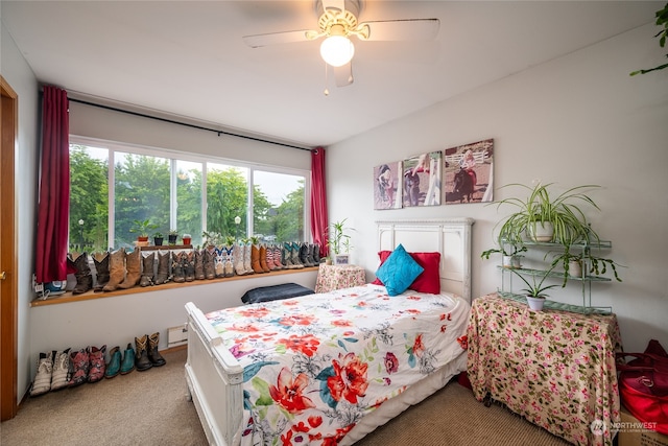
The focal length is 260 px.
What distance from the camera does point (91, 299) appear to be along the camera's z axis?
2.46 meters

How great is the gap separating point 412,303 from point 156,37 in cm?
278

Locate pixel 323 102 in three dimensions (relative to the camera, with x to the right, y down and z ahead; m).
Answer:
(-0.12, -1.26, 2.78)

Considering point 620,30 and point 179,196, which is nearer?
point 620,30

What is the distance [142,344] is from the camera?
256 centimetres

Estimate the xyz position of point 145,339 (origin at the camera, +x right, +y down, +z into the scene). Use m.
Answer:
(-1.86, 1.15, 2.60)

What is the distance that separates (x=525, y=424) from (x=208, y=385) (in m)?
2.07

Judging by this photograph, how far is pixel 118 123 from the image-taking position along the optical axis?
2852 mm

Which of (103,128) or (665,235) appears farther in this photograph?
(103,128)

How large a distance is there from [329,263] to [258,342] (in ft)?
7.69

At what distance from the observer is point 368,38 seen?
155 centimetres

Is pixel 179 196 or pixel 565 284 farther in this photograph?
pixel 179 196

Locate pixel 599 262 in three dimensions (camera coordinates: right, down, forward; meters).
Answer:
(1.86, 0.28, 1.85)

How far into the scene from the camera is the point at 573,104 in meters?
1.96

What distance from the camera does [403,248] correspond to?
283cm

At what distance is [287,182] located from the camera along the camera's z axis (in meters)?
4.24

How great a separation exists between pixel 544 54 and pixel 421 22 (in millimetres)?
1362

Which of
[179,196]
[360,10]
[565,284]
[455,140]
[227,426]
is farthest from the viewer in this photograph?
[179,196]

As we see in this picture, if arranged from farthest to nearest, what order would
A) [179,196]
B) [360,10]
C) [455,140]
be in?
[179,196] > [455,140] > [360,10]

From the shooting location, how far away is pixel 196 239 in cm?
340

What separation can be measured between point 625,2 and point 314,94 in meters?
2.17

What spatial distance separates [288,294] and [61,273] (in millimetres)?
2091

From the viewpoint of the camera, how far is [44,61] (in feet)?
6.79
